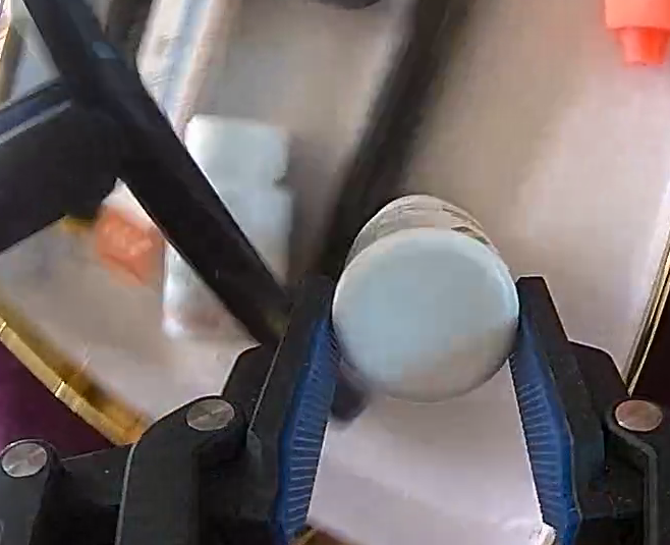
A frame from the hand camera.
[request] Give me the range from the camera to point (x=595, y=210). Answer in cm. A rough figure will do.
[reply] about 12 cm
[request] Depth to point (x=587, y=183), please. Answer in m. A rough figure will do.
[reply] about 0.12 m
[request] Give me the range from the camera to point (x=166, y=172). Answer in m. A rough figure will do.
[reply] about 0.11 m
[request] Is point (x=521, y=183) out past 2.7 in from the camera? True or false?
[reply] true
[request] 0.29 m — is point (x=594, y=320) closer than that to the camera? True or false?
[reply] true
